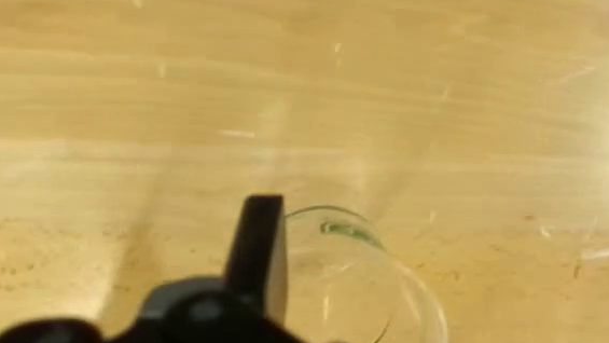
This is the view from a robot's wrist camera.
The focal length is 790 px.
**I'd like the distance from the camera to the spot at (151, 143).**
Around 39.1 cm.

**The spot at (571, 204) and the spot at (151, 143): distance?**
Around 21.5 cm.

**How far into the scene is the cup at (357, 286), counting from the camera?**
Around 41.9 cm.

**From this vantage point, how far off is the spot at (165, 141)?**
Around 39.0 cm.

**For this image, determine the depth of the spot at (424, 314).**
Around 42.4 cm.

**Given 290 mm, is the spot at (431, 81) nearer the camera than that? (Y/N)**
N.

